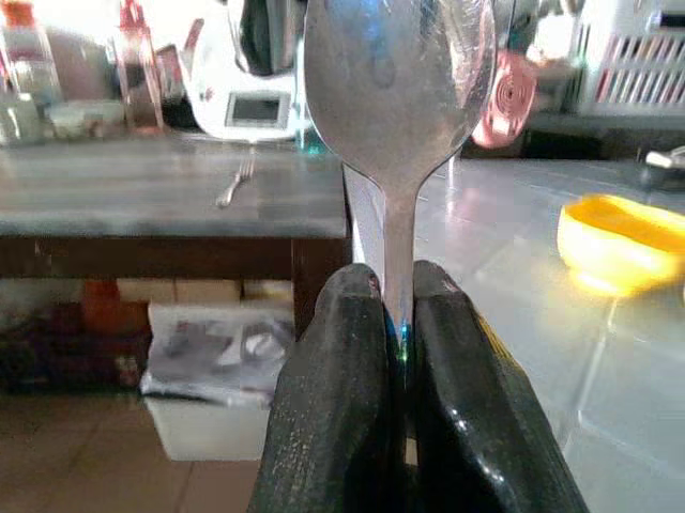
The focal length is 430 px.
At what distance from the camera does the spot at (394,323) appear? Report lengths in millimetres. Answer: 81 millimetres
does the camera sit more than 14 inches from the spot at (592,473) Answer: No
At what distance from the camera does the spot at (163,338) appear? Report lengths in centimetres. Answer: 101.6 centimetres
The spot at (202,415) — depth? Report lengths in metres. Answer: 0.932 metres
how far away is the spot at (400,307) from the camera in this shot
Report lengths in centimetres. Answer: 8.3 centimetres
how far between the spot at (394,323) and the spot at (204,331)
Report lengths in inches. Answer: 40.7 inches
